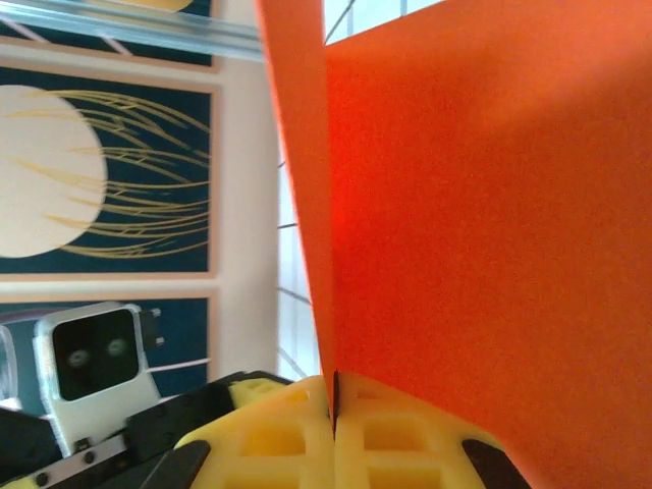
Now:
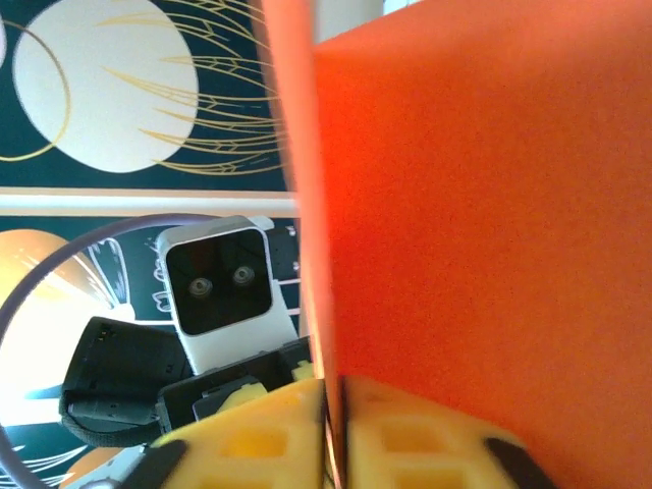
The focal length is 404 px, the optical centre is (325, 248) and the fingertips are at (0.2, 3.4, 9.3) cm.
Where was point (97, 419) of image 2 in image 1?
out of view
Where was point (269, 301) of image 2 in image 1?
[136, 368]
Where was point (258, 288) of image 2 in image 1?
[128, 359]
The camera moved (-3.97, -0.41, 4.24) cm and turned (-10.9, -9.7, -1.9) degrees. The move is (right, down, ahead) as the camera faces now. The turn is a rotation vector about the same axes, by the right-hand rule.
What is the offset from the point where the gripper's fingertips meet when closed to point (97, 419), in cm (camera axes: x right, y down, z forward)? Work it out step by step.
Match in image 1: out of view, so can't triangulate
Estimated depth ≈ 21.6 cm
Right of the camera ≈ -12.4 cm
Down from the camera ≈ 9.2 cm
Offset = (right, down, depth) - fingertips = (-12.4, 9.2, 21.6) - (0.2, 3.4, 9.3) = (-12.6, 5.8, 12.3) cm
Would closing now pinch that exact spot? no
